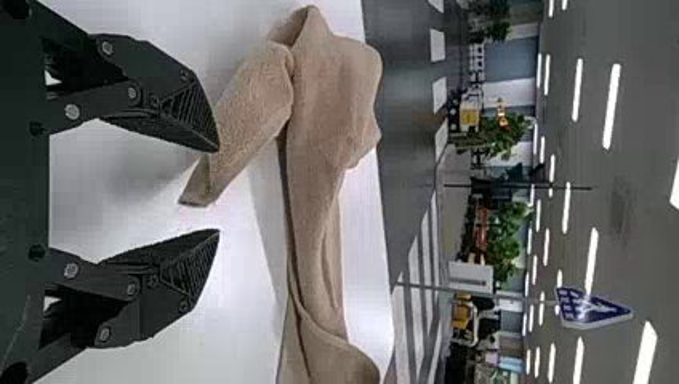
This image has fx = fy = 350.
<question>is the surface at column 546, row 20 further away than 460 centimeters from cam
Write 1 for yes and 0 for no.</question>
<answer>1</answer>
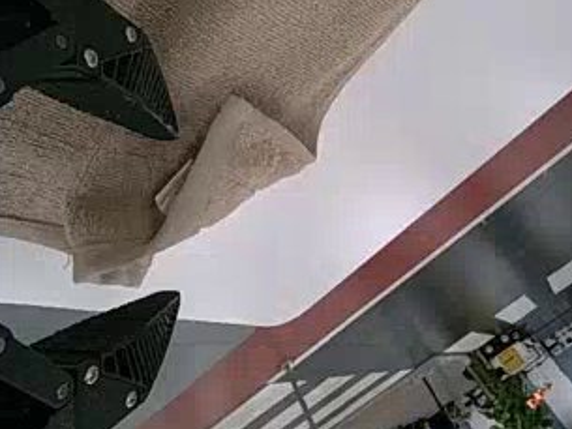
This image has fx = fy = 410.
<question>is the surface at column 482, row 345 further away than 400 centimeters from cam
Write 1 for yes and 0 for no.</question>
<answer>1</answer>
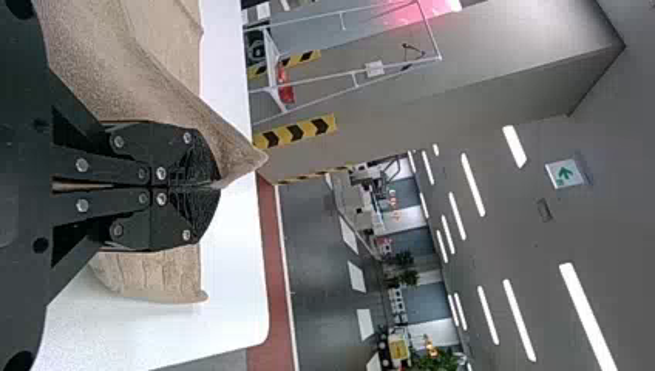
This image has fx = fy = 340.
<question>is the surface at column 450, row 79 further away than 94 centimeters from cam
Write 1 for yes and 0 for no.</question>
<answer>1</answer>
